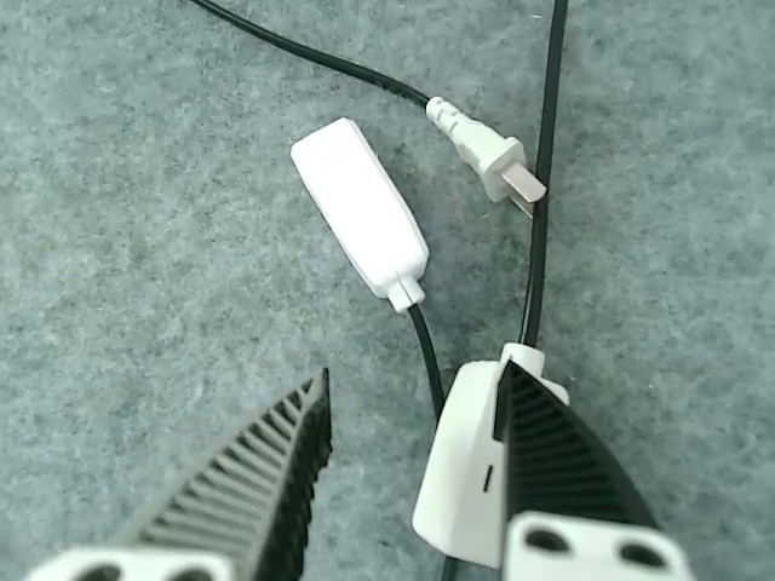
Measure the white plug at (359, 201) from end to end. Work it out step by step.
True span ≈ 5.7 cm
Endpoints: (317, 131), (419, 300)
Apparent span = √((419 − 317)² + (300 − 131)²) = 197 px
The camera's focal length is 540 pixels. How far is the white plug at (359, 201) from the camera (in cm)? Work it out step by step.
Distance from the camera = focal length × true span ÷ apparent span = 540 × 5.7 ÷ 197 = 15.6 cm
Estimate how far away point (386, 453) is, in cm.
16.4
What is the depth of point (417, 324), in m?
0.17
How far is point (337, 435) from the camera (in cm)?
16.6
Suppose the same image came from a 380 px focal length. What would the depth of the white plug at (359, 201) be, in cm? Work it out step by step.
Distance from the camera = focal length × true span ÷ apparent span = 380 × 5.7 ÷ 197 = 11.0 cm
